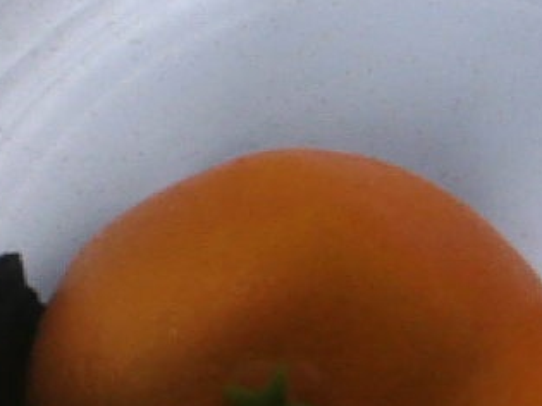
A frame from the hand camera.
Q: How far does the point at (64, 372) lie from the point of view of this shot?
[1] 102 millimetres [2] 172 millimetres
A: [1] 102 millimetres
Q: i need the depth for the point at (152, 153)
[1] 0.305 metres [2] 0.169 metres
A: [2] 0.169 metres
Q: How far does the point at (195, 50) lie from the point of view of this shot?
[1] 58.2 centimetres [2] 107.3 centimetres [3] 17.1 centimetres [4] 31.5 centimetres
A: [3] 17.1 centimetres
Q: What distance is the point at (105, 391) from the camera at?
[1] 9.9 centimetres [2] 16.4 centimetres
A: [1] 9.9 centimetres
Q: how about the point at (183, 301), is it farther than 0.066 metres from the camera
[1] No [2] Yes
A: [2] Yes
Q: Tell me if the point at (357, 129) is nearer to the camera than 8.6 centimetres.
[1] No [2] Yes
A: [1] No
